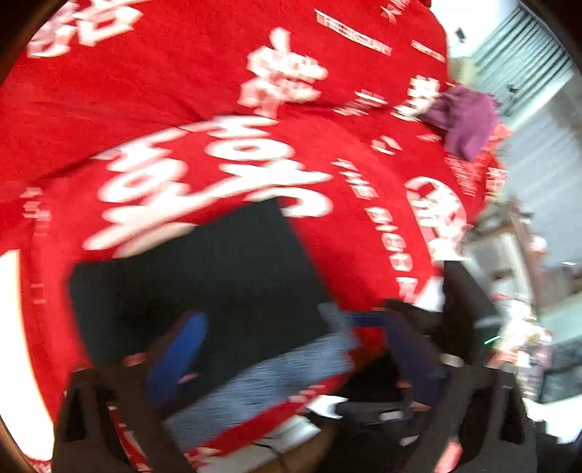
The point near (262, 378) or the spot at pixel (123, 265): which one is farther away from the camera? spot at pixel (123, 265)
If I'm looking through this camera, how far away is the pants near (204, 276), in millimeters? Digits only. 230
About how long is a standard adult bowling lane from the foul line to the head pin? It is about 18 metres, or 60 feet, long.
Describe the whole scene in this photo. A dark garment with a grey part lies on a bright red fabric printed with white characters and patterns. A black gripper reaches in from the bottom of the view. A purple cloth and some blurry clutter can be seen toward the right.
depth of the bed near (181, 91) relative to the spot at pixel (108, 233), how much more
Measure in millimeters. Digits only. 41
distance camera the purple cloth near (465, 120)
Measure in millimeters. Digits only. 613
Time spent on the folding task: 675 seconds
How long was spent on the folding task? The folding task took 675 seconds.
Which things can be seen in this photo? There is a red patterned fabric, a dark and grey garment, a purple cloth, a black gripper and some blurry background clutter.
